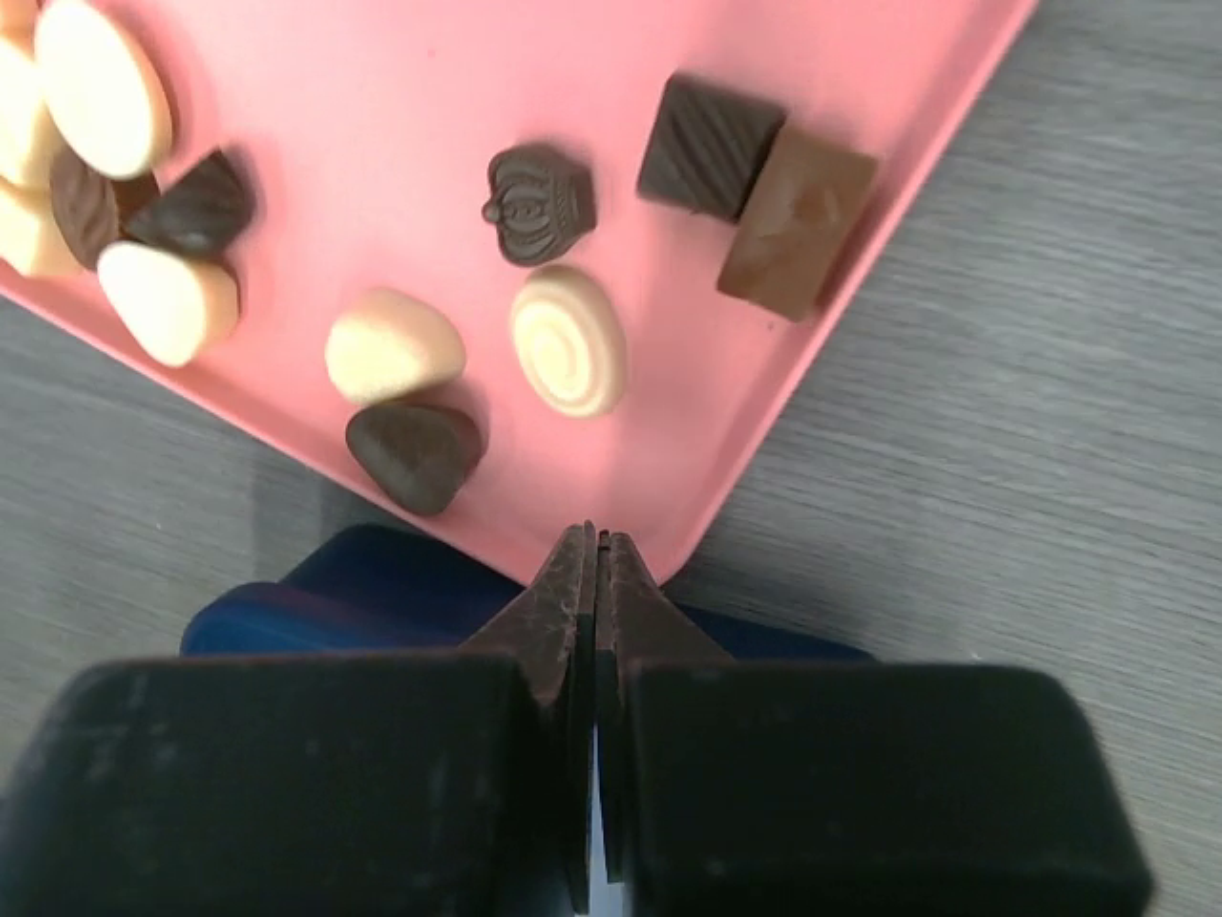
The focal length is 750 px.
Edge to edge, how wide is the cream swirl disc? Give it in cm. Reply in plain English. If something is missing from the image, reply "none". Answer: Around 2.7 cm, I'd say.
